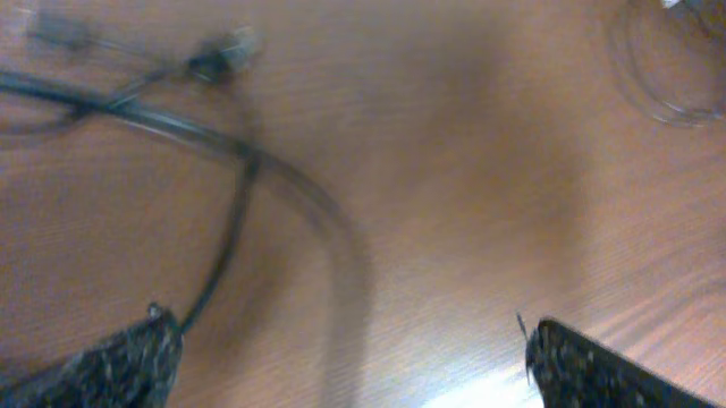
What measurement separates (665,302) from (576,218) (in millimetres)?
77

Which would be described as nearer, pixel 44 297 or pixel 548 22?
pixel 44 297

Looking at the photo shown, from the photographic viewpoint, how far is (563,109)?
26.4 centimetres

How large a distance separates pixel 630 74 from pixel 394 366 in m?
0.32

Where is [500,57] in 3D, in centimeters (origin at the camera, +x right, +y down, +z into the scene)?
(9.7, -10.5, 26.1)

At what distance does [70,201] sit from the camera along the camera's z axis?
139 mm

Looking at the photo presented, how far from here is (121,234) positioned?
0.464ft

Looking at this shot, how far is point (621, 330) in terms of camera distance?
20.9cm

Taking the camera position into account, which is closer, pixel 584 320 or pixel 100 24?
pixel 100 24

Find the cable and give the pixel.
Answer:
(233, 221)

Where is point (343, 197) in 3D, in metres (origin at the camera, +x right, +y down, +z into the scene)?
(-0.010, -0.003, 0.179)

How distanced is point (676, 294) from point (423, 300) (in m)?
0.18

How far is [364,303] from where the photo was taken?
0.16 meters

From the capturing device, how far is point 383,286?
0.558 ft

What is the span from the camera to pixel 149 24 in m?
0.18

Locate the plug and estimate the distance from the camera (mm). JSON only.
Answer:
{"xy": [221, 54], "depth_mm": 185}

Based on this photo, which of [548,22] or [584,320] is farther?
[548,22]

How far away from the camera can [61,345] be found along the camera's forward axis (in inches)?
4.86

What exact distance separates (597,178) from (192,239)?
0.827 feet
